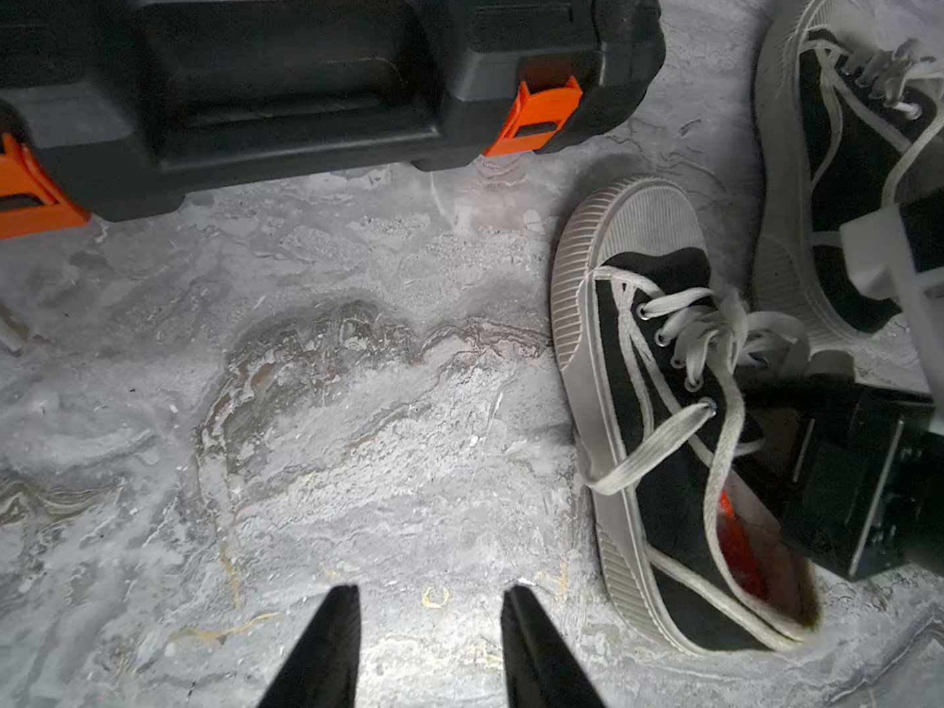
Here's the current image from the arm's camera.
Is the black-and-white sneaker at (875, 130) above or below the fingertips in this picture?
In the picture, the black-and-white sneaker at (875, 130) is above the fingertips.
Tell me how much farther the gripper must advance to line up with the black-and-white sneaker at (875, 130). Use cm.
22.7cm ahead.
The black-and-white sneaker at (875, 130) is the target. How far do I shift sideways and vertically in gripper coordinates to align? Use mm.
It's 260mm to the right and 84mm up.
